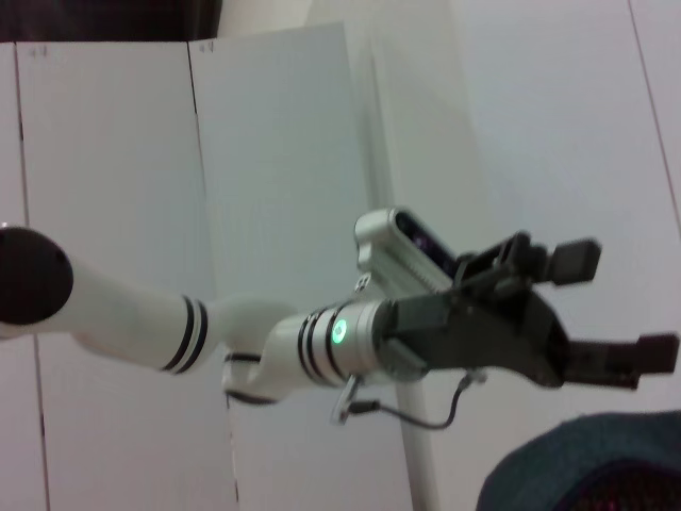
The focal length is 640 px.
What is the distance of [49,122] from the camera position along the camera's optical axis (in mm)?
1362

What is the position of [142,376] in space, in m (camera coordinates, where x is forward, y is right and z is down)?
(1.248, -0.396, 0.229)

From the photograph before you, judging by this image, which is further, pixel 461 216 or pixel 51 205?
pixel 51 205

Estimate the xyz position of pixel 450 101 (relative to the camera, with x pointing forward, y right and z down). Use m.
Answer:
(1.049, 0.167, -0.253)

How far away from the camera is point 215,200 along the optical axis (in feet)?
4.475

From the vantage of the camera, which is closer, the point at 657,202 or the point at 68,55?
the point at 657,202

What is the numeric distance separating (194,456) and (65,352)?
12.35 inches

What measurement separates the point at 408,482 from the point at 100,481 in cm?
57.3

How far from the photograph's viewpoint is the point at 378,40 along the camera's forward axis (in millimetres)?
1330

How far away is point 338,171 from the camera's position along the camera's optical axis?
1373 millimetres

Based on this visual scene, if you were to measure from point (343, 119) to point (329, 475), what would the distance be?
28.88 inches

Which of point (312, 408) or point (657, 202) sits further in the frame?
point (312, 408)

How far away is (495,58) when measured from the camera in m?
0.913

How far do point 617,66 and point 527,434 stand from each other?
0.512 meters

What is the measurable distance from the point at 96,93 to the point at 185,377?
64.5 centimetres

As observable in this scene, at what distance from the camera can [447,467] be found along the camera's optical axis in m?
1.190

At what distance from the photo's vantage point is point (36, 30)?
3.896m

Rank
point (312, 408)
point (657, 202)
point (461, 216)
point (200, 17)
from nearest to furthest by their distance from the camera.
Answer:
point (657, 202), point (461, 216), point (312, 408), point (200, 17)

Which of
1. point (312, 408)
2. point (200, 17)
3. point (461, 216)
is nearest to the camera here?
point (461, 216)

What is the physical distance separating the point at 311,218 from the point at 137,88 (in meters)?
0.479

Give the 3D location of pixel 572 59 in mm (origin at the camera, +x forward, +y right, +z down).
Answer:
(759, 263, -232)

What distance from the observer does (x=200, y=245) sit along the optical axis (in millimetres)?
1341

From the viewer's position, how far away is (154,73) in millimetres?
1425
